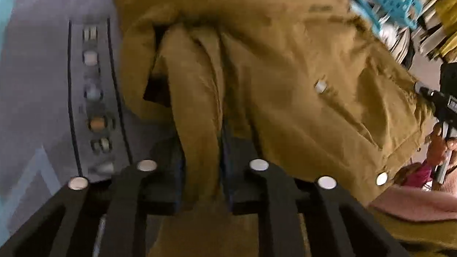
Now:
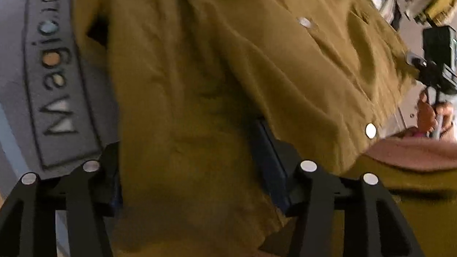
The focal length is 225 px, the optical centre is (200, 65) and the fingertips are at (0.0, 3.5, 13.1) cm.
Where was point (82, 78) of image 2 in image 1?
[126, 143]
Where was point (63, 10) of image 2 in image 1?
[106, 72]
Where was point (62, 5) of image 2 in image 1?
[104, 66]
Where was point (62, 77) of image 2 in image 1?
[109, 142]
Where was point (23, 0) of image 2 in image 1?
[65, 58]
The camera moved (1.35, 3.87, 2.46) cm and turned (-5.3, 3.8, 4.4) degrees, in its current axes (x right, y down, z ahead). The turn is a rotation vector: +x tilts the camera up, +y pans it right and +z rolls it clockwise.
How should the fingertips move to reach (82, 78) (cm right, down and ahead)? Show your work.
In image 1: (126, 143)
Lens distortion: too large to triangulate
Depth by eye: about 12.3 cm
Right of the camera: about -7.1 cm
Down from the camera: about 0.8 cm
From the fingertips = (right, down, depth) - fingertips = (-7.1, 0.8, 12.3) - (0.0, 3.5, 13.1) = (-7.1, -2.7, -0.8) cm
Would closing now pinch that exact spot? no
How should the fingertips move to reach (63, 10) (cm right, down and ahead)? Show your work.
In image 1: (106, 72)
Lens distortion: too large to triangulate
Depth by eye: about 14.2 cm
Right of the camera: about -10.2 cm
Down from the camera: about -4.1 cm
From the fingertips = (right, down, depth) - fingertips = (-10.2, -4.1, 14.2) - (0.0, 3.5, 13.1) = (-10.2, -7.6, 1.1) cm
Would closing now pinch that exact spot? no
